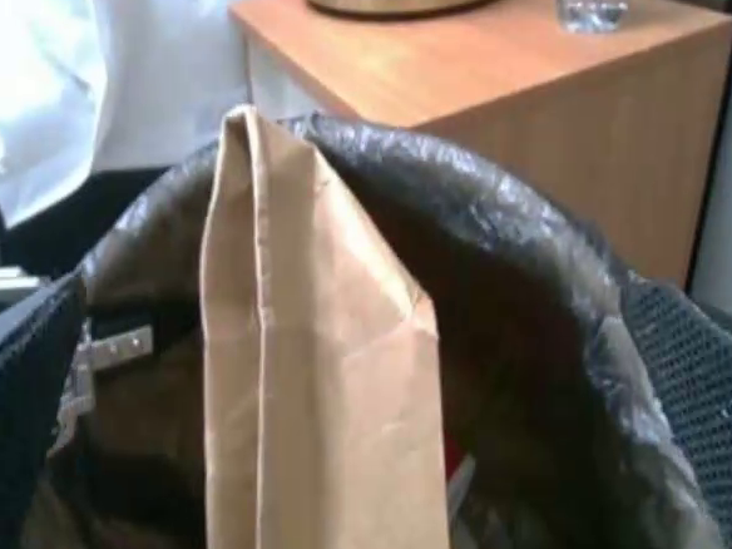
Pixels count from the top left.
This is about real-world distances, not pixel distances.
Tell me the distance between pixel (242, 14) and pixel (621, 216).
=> It's about 40.6 centimeters.
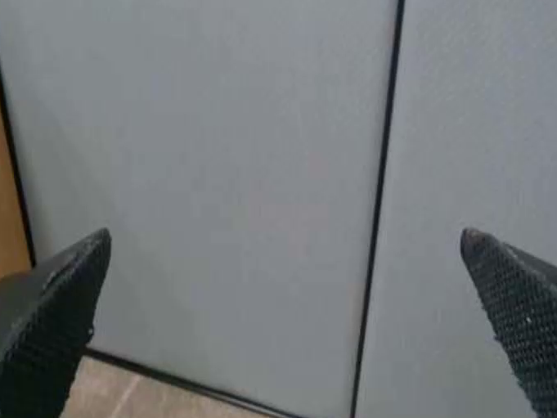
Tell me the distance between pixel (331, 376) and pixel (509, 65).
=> It's about 35.5 centimeters.
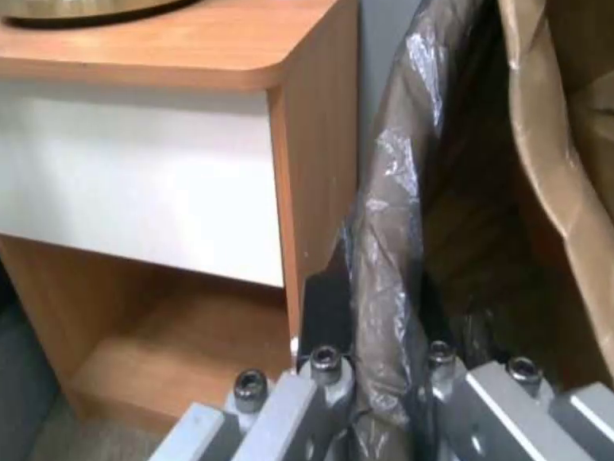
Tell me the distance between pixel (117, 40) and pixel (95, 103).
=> It's about 4.5 centimeters.
